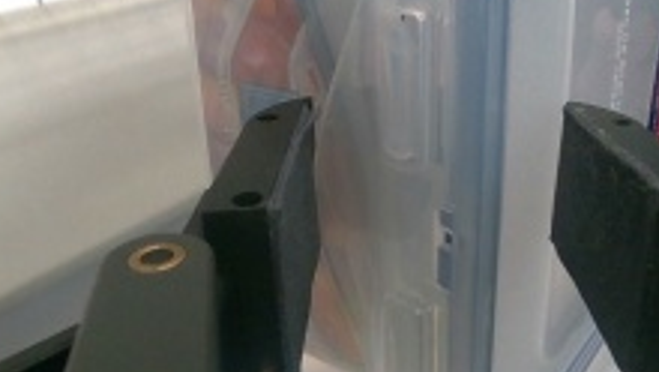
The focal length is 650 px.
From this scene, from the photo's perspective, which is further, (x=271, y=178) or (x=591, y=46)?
(x=591, y=46)

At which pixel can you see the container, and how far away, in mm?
(480, 37), 99 mm

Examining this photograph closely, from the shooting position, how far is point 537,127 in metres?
0.129

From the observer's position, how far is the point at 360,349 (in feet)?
0.529

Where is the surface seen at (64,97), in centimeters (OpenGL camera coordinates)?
(-12.8, 4.3, -32.9)

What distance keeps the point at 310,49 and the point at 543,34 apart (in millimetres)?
46

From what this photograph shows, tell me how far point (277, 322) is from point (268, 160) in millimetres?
23

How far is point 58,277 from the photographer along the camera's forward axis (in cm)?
27.8

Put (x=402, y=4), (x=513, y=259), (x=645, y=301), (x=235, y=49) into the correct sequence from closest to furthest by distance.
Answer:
(x=645, y=301), (x=402, y=4), (x=513, y=259), (x=235, y=49)

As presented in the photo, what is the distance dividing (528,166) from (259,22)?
6.5 centimetres

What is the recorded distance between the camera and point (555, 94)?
0.135m

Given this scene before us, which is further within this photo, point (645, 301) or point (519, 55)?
point (519, 55)

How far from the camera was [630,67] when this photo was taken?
0.554ft

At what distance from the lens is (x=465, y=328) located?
127 millimetres

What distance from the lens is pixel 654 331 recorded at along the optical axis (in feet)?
0.278

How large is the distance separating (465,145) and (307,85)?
0.142ft

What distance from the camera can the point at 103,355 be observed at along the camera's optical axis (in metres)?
0.064

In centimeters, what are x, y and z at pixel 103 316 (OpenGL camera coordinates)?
(-2.3, -1.3, -6.9)
